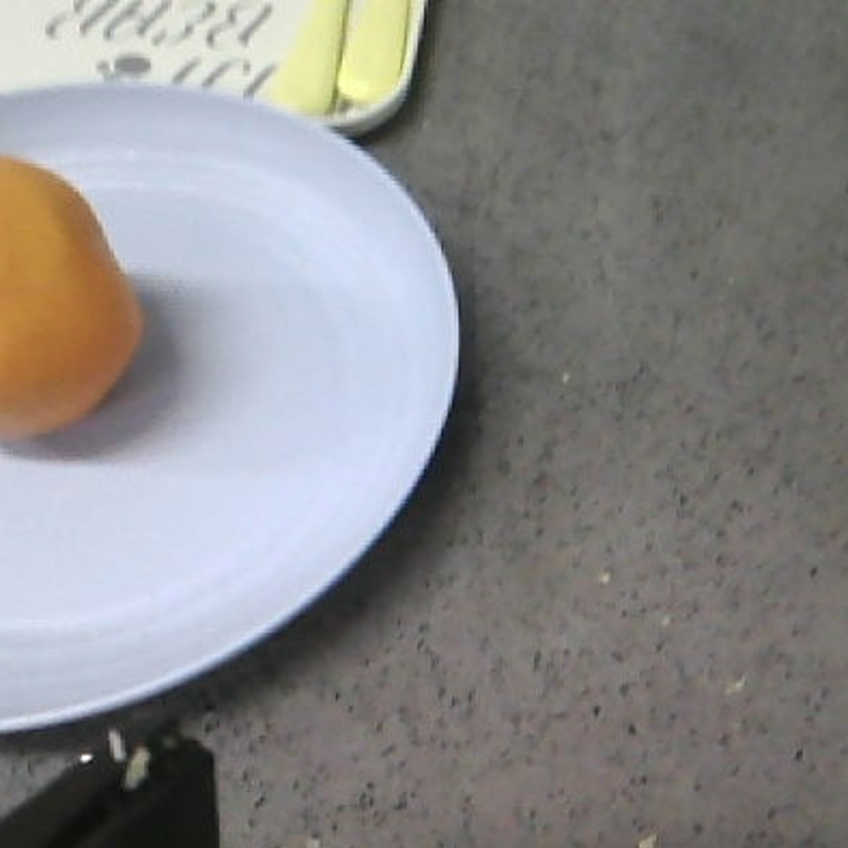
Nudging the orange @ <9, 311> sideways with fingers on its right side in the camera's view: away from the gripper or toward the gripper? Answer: Away from the gripper.
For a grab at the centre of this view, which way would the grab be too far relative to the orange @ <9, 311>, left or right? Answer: Right.
